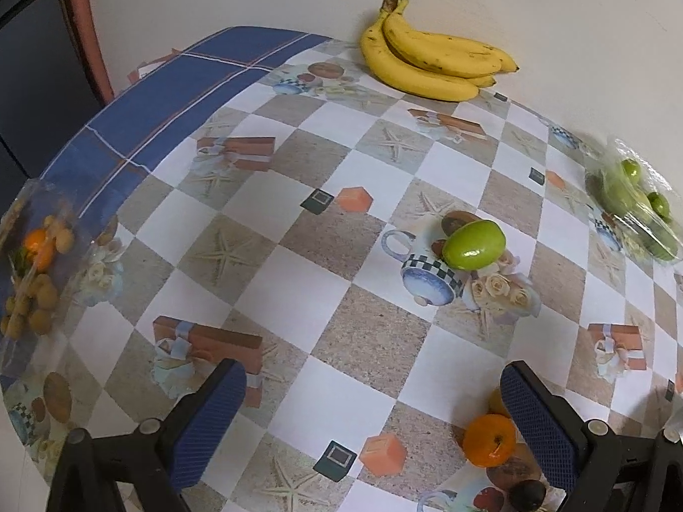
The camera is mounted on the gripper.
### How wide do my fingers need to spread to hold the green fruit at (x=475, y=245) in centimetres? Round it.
4

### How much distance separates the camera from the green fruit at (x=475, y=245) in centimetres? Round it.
22

